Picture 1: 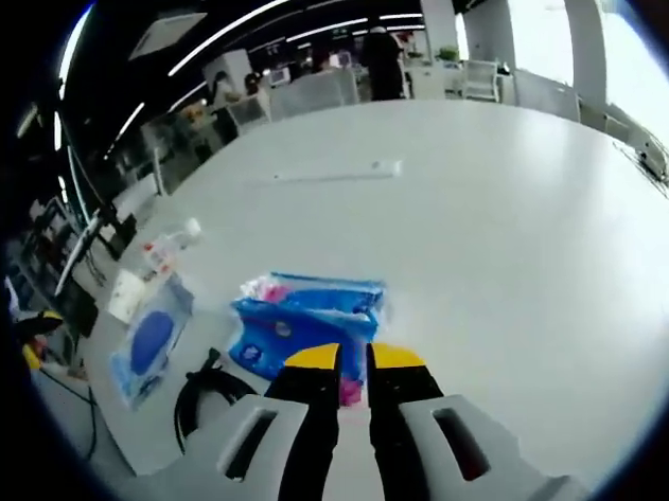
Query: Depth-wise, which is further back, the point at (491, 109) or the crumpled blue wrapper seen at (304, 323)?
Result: the point at (491, 109)
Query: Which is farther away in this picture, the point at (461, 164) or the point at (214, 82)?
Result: the point at (214, 82)
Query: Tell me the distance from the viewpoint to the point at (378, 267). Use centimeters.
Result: 23.1 centimetres
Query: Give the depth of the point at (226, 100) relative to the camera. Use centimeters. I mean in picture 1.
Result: 251.1 centimetres
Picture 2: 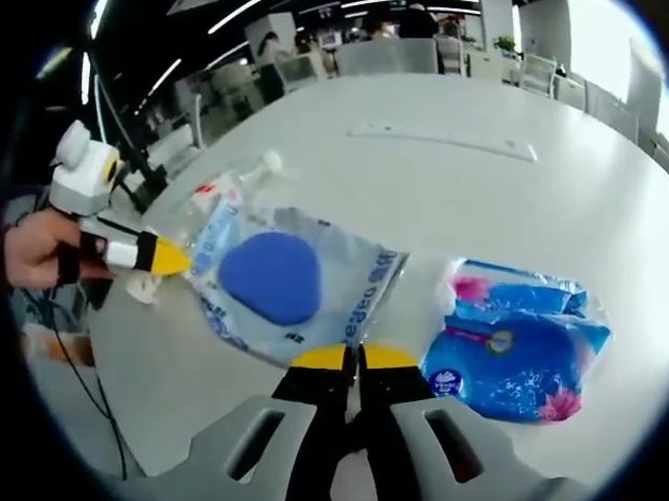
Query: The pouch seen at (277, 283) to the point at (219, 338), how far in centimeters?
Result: 7.5 centimetres
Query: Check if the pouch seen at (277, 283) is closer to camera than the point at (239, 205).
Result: yep
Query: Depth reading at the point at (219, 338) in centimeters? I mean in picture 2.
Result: 16.3 centimetres
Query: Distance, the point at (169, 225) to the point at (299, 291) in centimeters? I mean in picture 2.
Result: 31.1 centimetres
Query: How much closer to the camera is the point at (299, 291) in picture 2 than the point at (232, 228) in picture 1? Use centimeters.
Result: 19.9 centimetres
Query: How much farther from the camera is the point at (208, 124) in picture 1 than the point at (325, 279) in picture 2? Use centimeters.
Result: 303.5 centimetres
